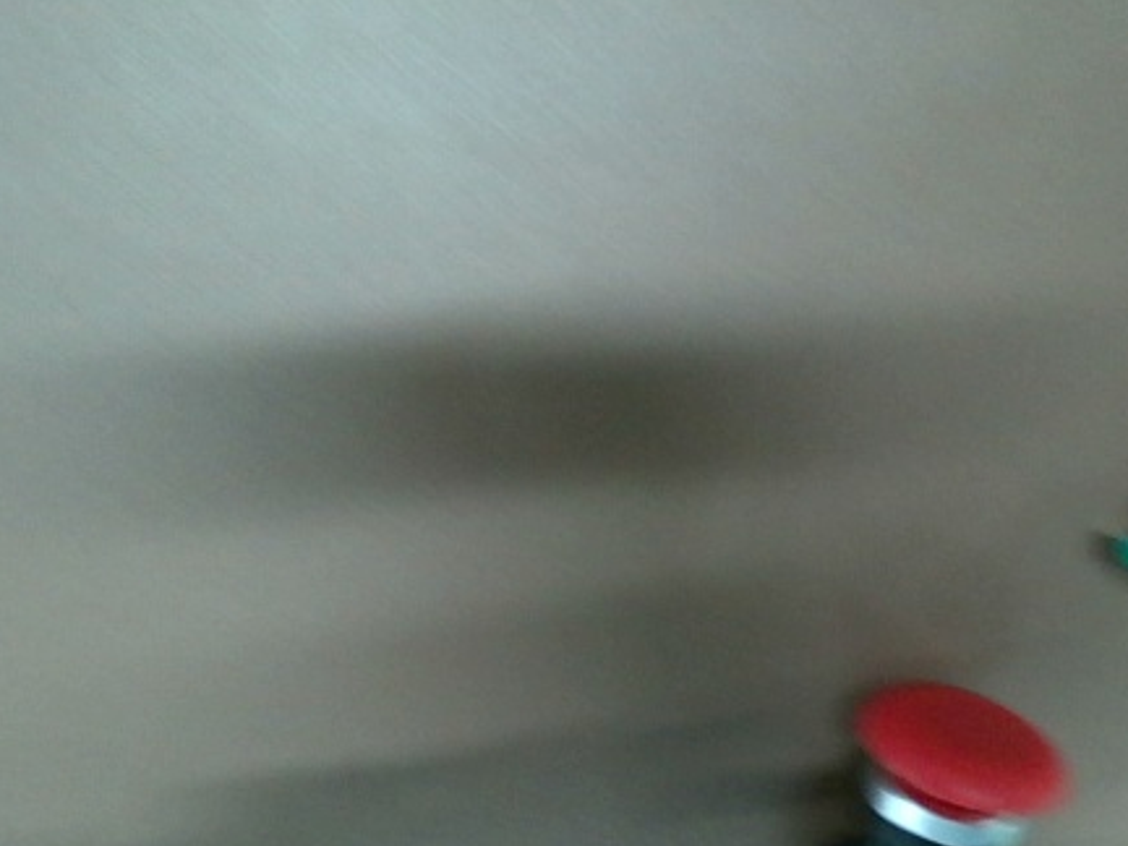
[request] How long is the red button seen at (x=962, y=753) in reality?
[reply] 3.9 cm
